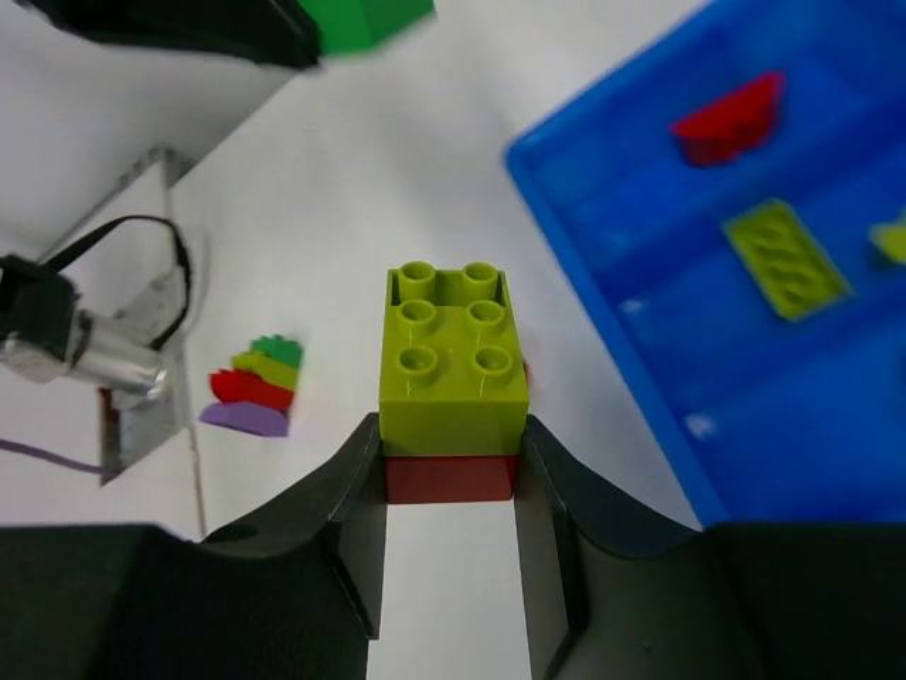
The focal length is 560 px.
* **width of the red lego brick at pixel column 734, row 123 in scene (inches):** 1.4
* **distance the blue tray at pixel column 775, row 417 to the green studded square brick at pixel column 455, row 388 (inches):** 9.3
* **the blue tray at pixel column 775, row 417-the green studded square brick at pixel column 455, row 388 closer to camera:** green studded square brick
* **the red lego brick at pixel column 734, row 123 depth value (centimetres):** 31.9
